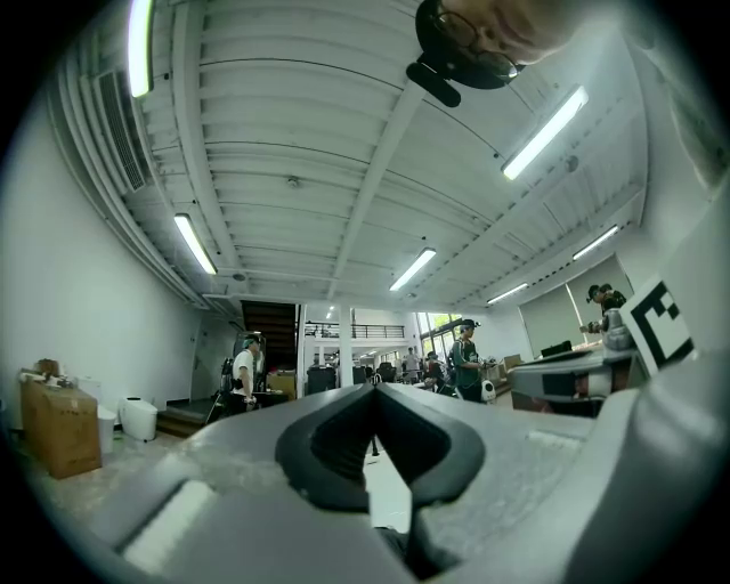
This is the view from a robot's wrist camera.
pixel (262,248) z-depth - 222.8 cm
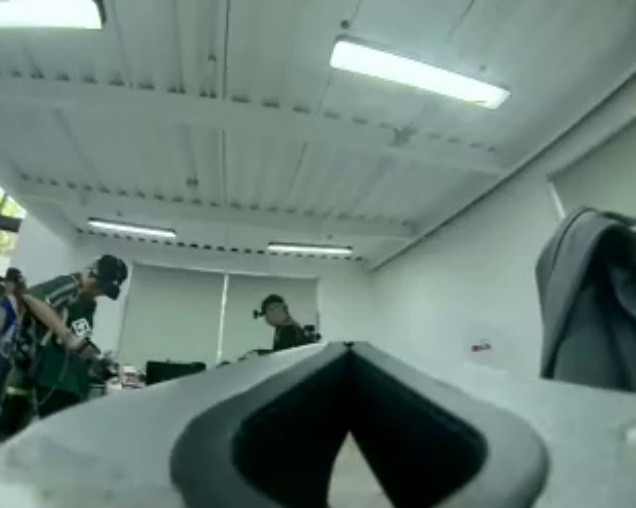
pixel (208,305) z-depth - 507.5 cm
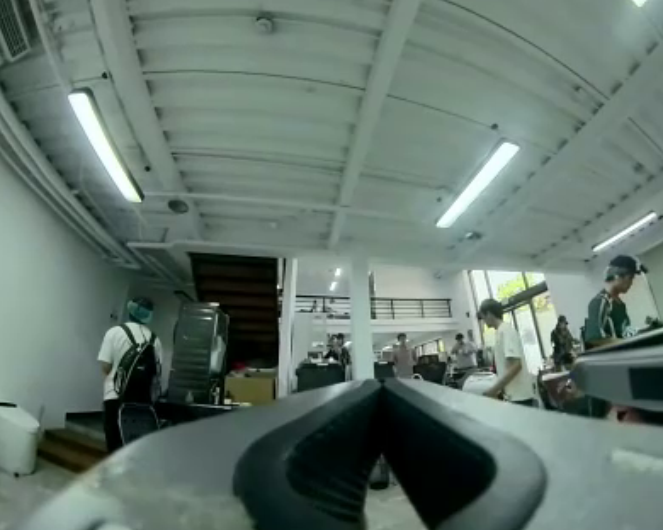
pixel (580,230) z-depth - 285.1 cm
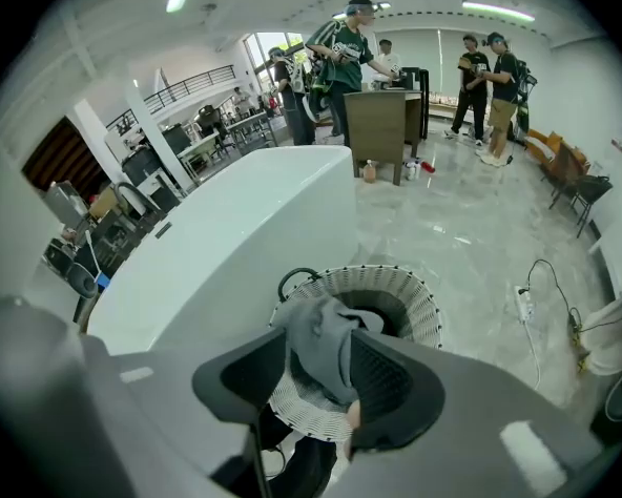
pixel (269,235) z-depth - 36.9 cm
